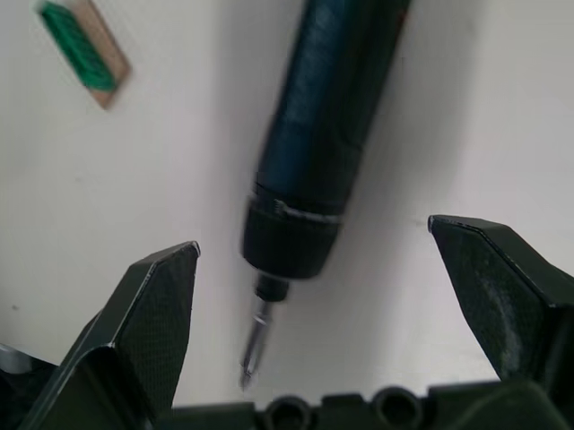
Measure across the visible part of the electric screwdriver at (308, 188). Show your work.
Real size: about 3.7 cm
Edges: (256, 173), (346, 200)
Size in the image = sqrt((346 - 256)^2 + (200 - 173)^2) = 94 px
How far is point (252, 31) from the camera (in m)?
0.17
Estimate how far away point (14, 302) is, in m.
0.24
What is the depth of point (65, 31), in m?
0.18
